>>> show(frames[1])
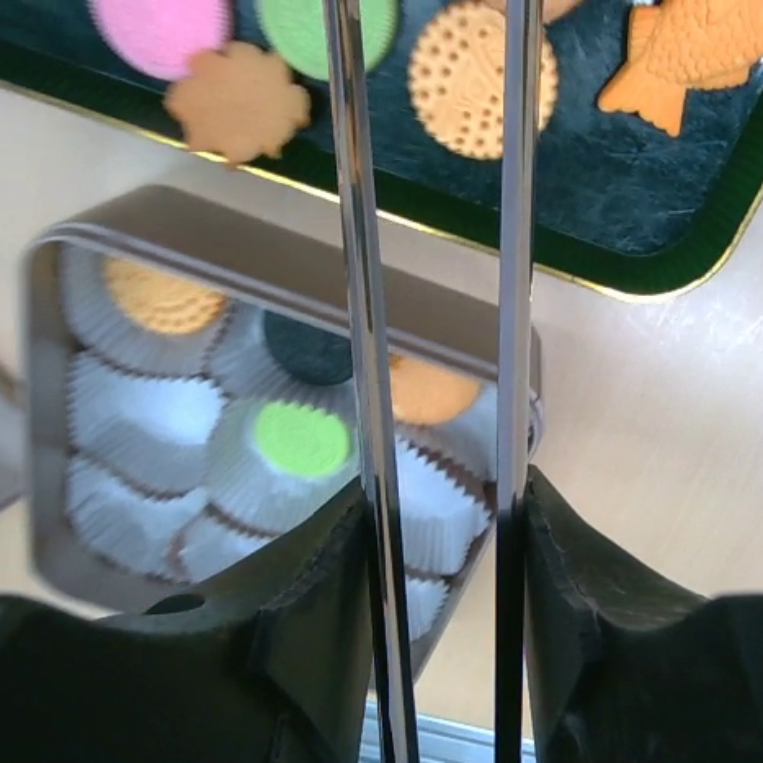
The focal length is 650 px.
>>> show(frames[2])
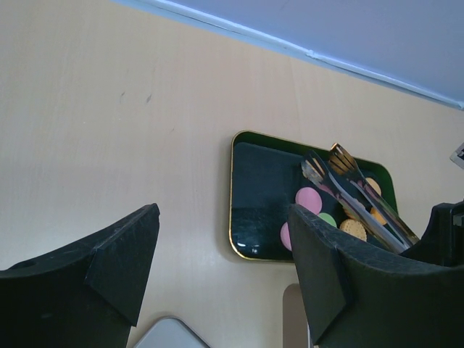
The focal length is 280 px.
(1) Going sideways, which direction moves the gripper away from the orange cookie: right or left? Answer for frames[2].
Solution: Left
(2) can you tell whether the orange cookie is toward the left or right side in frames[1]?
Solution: Left
